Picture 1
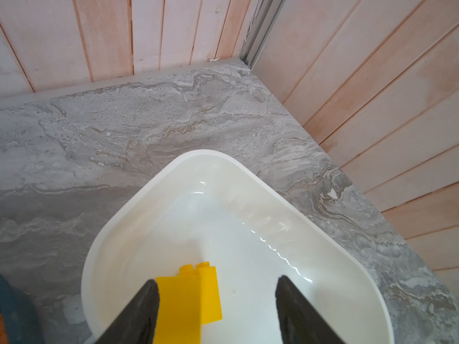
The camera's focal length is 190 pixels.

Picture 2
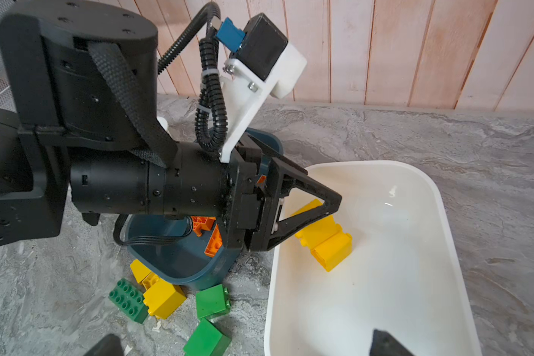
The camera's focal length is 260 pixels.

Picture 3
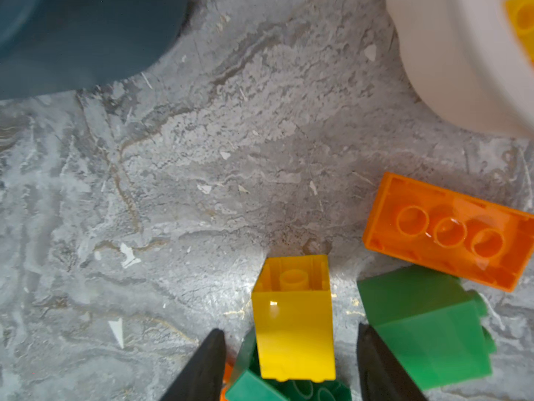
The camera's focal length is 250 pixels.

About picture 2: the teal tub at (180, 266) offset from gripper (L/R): 9.0 cm left
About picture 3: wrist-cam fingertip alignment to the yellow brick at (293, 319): 0.3 cm right, then 1.0 cm up
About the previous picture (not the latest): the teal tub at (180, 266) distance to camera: 38.0 cm
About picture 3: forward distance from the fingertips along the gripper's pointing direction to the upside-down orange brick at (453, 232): 2.6 cm
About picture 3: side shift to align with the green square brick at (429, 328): 5.5 cm right
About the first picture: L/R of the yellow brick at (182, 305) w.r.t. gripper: left
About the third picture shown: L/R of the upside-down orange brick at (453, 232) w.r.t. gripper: right
